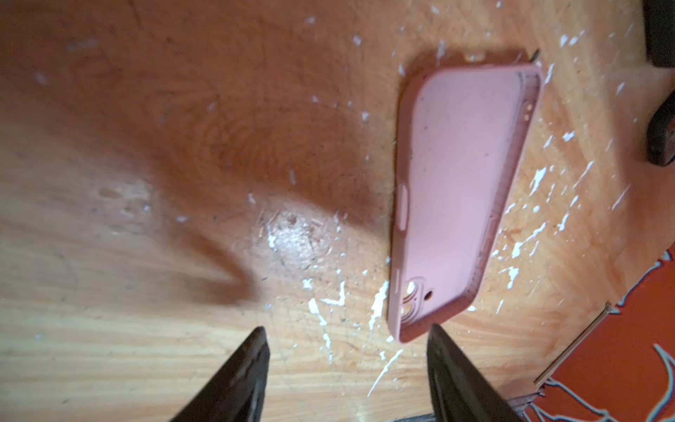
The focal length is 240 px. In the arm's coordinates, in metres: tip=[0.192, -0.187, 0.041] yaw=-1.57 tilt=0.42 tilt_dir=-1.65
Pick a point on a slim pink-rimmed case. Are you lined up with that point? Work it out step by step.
Slim pink-rimmed case: pixel (467, 109)
Where the gripper would land: (316, 284)
Offset right in the picture ≈ 0.076 m
Offset up in the picture ≈ 0.073 m
Picture right, in the arm's axes = (cos(yaw), sin(yaw)) = (cos(-1.57), sin(-1.57)) = (0.001, -1.000)
Picture up, in the arm's axes = (-sin(yaw), cos(yaw)) = (1.000, 0.001)
Move = offset right × picture right + offset up × picture up = 0.076 × (0.001, -1.000) + 0.073 × (1.000, 0.001) = (0.073, -0.076) m
Target = tip + move = (0.192, -0.187) + (0.073, -0.076) = (0.265, -0.263) m
Distance to move = √(0.073² + (-0.076)²) = 0.105 m
Lined up (within 0.02 m)? 0.105 ≥ 0.02, so no
